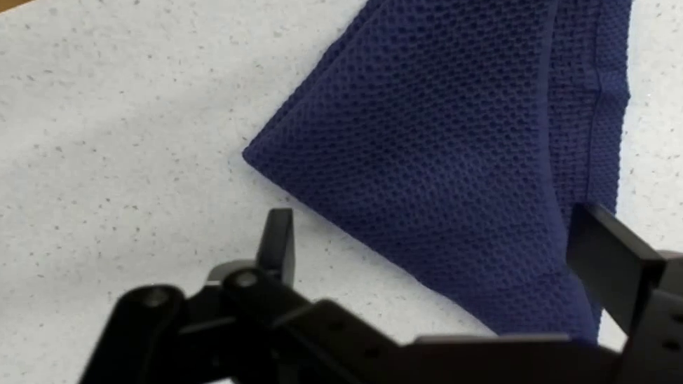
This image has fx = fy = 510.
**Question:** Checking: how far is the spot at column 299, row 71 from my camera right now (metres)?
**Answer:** 0.267 m

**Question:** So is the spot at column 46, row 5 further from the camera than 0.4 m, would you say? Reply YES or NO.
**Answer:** NO

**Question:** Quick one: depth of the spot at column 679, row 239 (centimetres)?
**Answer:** 31.1 cm

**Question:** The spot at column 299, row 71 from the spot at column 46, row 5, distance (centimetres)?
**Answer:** 13.0 cm

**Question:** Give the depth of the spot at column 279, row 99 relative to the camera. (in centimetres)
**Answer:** 27.2 cm

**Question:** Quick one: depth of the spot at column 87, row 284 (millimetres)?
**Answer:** 323 mm

